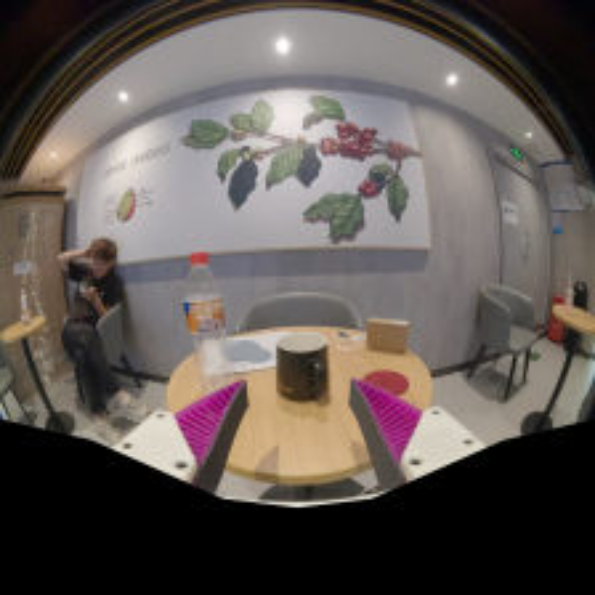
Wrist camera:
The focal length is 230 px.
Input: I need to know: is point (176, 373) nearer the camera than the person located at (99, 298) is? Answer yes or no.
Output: yes
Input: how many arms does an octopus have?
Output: eight
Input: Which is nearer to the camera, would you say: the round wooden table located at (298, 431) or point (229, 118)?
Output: the round wooden table located at (298, 431)
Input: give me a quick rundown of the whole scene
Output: It looks like a cafe seating area with round wooden tables, grey chairs and a big plant illustration on the wall. The nearest table has a dark mug, a red-capped bottle, a small brown box-like item and a dark red disc on it. Someone in dark clothes is sitting off to the left.
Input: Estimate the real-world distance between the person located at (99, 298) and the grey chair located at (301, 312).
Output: 1.47 m
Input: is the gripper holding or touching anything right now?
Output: No, the jaws are open and nothing is between them.
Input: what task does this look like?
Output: Probably picking up or moving the mug on the table, possibly onto the red disc, though the photo alone doesn't confirm it.
